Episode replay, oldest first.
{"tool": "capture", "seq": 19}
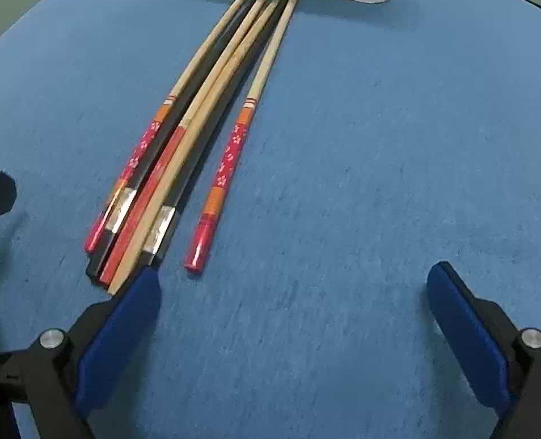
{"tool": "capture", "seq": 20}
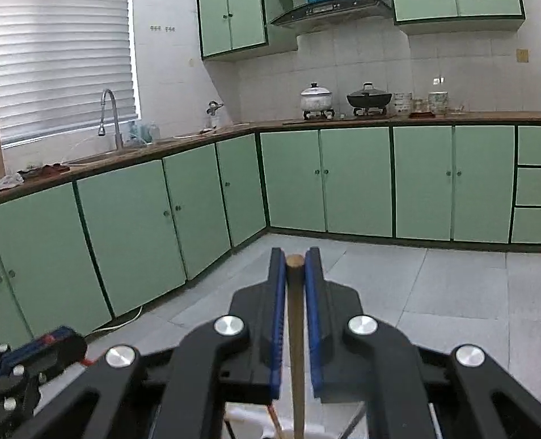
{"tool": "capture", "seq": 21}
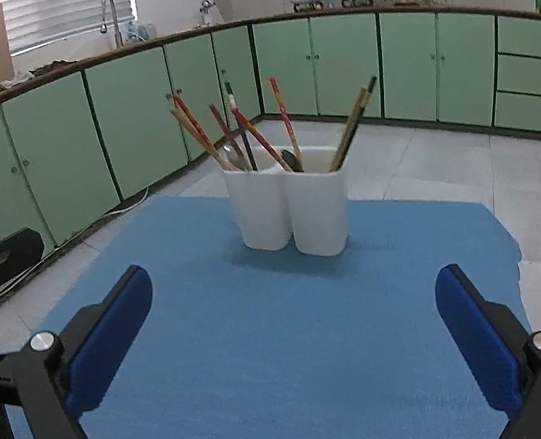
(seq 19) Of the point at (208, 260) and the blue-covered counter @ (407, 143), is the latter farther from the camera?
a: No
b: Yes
b: Yes
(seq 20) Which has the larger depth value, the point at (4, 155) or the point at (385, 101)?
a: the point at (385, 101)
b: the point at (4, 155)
a: the point at (385, 101)
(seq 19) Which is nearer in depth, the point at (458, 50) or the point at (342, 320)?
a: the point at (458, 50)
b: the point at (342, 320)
b: the point at (342, 320)
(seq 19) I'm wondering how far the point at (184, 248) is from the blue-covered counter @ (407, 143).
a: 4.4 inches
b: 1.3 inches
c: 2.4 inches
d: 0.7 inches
a: 4.4 inches
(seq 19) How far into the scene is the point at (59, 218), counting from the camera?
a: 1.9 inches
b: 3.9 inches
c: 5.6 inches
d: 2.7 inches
c: 5.6 inches
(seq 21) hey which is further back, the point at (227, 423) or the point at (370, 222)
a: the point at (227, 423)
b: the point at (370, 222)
b: the point at (370, 222)
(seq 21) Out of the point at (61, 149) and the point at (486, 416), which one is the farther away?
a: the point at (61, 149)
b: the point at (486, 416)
a: the point at (61, 149)
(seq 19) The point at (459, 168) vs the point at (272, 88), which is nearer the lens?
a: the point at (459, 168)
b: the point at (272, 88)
a: the point at (459, 168)
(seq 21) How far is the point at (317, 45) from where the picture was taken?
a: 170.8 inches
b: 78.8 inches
b: 78.8 inches
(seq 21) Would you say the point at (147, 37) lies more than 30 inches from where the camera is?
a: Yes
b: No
a: Yes
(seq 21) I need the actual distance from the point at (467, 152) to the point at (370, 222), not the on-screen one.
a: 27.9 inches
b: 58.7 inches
b: 58.7 inches
